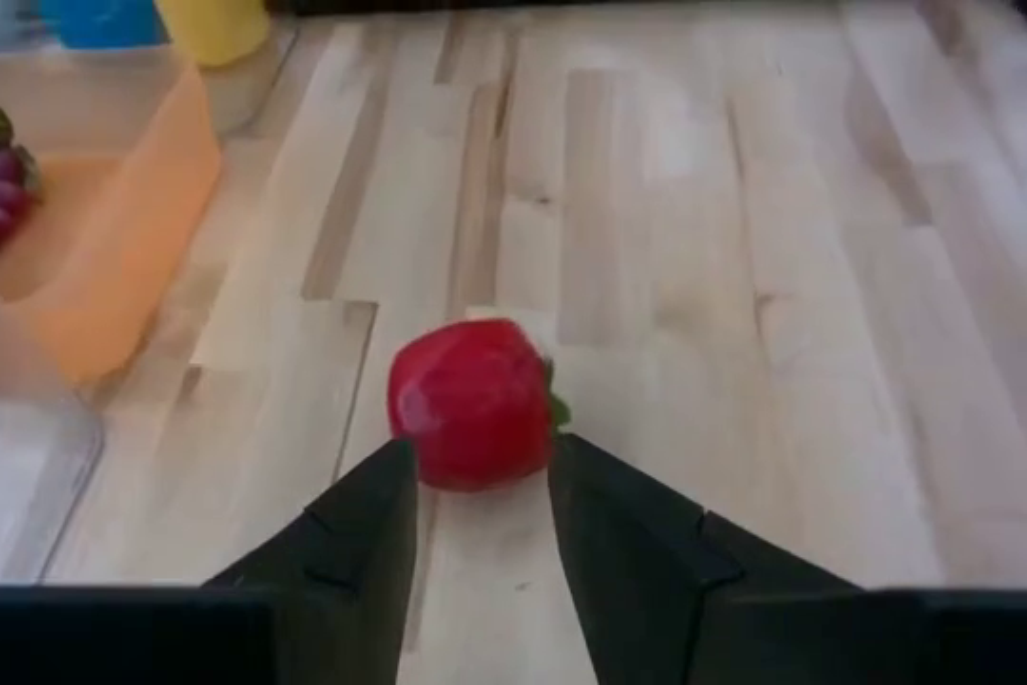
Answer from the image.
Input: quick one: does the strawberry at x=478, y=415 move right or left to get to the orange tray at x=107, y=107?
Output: left
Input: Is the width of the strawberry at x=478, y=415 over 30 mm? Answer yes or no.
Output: Yes
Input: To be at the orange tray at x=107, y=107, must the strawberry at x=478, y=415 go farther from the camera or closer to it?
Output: farther
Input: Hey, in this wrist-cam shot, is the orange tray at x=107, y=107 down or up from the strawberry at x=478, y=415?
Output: up
